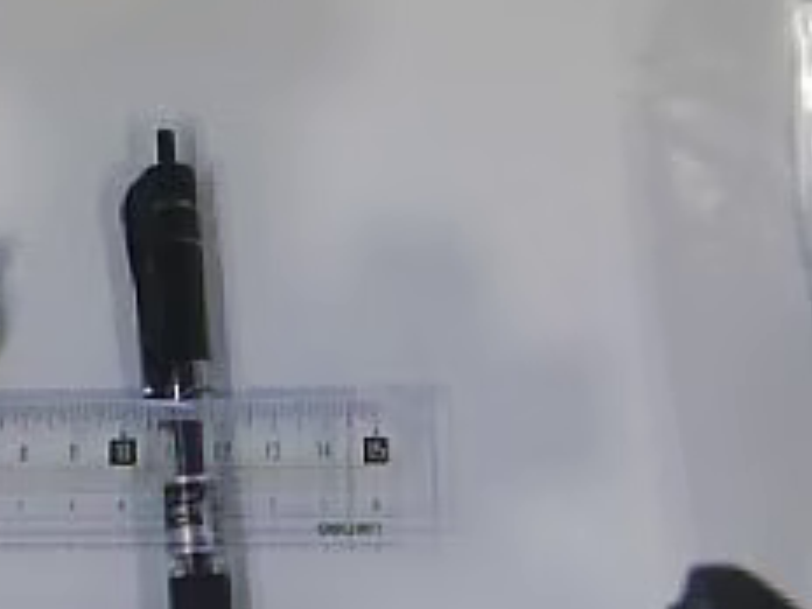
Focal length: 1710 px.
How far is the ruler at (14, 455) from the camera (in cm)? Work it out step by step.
Actual span ≈ 3.1 cm
Opposite edges: (14, 392), (16, 543)
Span in the image = sqrt((16 - 14)^2 + (543 - 392)^2) = 151 px
Distance = focal length * actual span / span in the image = 1710 * 3.1 / 151 = 35.1 cm
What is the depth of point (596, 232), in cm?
35.3
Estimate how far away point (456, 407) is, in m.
0.347
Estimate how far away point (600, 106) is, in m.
0.361
